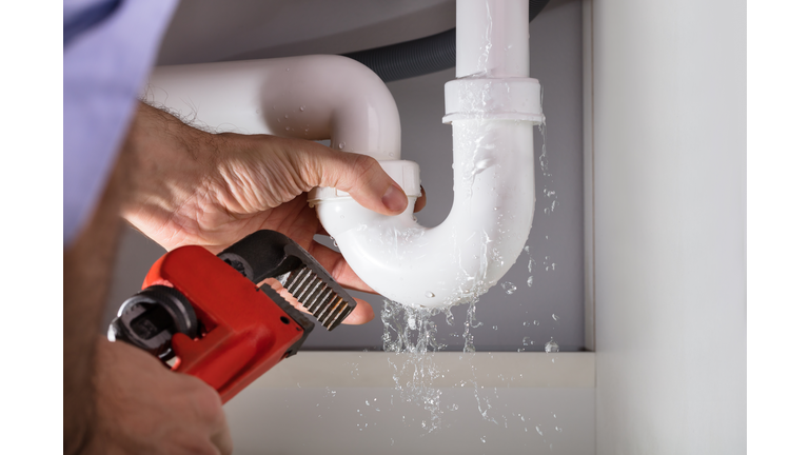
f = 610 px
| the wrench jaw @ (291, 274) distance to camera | 319 mm |
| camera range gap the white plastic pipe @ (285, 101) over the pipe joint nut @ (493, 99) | 62 mm |
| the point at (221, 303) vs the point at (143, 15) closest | The point at (143, 15) |
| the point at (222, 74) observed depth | 395 mm |
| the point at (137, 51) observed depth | 186 mm |
